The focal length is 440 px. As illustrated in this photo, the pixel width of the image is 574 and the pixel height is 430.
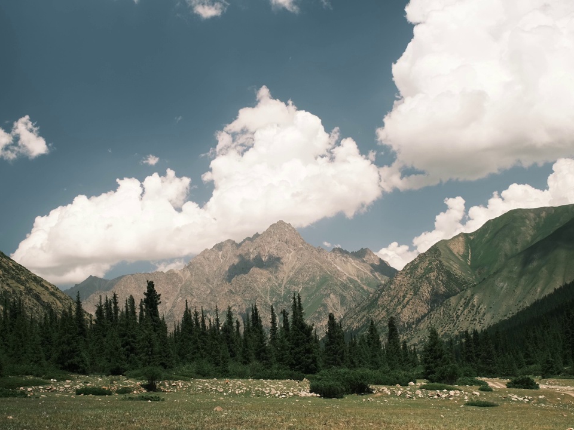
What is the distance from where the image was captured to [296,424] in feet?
72.7

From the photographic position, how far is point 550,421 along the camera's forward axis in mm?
28366

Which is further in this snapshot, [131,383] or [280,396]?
[131,383]

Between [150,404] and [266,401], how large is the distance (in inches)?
398

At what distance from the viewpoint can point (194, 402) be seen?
34.0 meters

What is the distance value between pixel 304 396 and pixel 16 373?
149ft

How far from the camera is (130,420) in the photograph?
71.1 feet

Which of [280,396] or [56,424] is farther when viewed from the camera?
[280,396]

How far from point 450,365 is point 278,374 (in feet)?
95.3

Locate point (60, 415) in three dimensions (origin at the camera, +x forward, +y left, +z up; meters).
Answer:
(22.63, 11.70, -10.35)

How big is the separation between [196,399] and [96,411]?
14.0 meters

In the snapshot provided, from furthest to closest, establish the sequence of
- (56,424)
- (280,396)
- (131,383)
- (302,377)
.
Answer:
(302,377)
(131,383)
(280,396)
(56,424)

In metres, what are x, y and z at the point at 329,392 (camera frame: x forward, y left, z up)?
(42.86, -4.04, -17.03)

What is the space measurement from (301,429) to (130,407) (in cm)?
1415

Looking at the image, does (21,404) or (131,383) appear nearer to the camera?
(21,404)

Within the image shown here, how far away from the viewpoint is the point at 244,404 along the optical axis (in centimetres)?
3349

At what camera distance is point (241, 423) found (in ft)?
72.3

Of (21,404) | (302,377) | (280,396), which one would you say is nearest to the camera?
(21,404)

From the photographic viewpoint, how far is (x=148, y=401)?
117 ft

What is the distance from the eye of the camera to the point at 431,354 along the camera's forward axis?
78832 millimetres

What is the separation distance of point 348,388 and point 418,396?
7264 mm

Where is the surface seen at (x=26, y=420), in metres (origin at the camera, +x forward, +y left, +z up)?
(20.35, 12.16, -9.55)

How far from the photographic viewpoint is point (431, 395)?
47.1 meters
